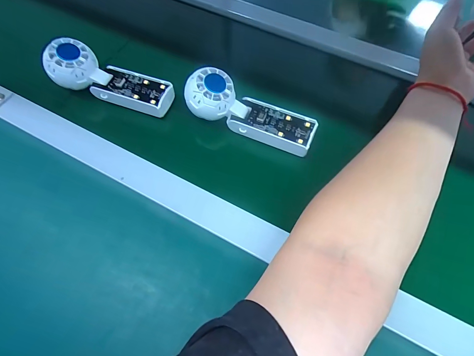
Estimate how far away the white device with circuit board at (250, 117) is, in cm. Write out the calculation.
Endpoints: (185, 83), (313, 138)
True span ≈ 17.5 cm
Span in the image = √((313 − 185)² + (138 − 83)²) = 139 px
Focal length ≈ 290 px
Depth = focal length × true span / span in the image = 290 × 17.5 / 139 = 36.5 cm
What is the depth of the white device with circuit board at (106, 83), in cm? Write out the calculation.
Endpoints: (42, 51), (168, 108)
True span ≈ 18.2 cm
Span in the image = √((168 − 42)² + (108 − 51)²) = 138 px
Depth = focal length × true span / span in the image = 290 × 18.2 / 138 = 38.2 cm
